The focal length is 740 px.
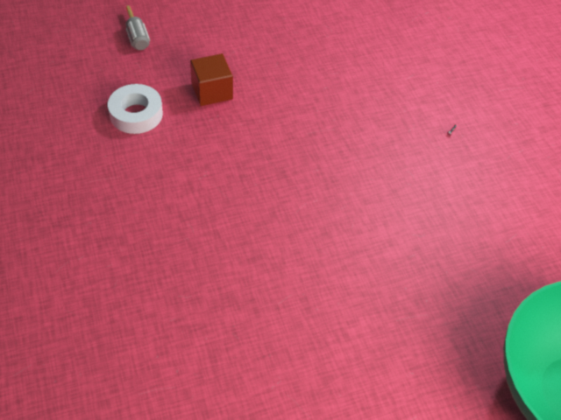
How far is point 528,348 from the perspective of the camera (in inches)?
27.77

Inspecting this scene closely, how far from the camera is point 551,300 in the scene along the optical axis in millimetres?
705

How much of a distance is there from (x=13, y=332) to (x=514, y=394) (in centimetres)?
46.0

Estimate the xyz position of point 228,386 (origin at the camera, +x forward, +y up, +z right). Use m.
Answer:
(0.681, -0.162, -0.048)

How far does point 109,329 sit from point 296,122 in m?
0.33

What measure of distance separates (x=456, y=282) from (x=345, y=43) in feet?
1.21

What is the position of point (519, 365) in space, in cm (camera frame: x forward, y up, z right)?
(69.3, -14.4, 22.1)

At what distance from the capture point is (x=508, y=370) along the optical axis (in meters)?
0.64

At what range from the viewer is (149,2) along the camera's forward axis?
995mm

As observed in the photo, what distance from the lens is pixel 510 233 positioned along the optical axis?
2.629ft

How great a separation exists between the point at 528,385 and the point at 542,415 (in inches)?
1.14

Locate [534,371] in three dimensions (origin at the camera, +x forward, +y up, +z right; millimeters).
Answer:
(701, -152, 238)

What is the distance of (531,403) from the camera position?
0.68 metres

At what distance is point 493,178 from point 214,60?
0.35 m

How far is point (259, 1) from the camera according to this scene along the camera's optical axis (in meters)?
1.01

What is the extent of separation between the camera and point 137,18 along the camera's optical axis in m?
0.94

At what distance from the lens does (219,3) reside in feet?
3.28
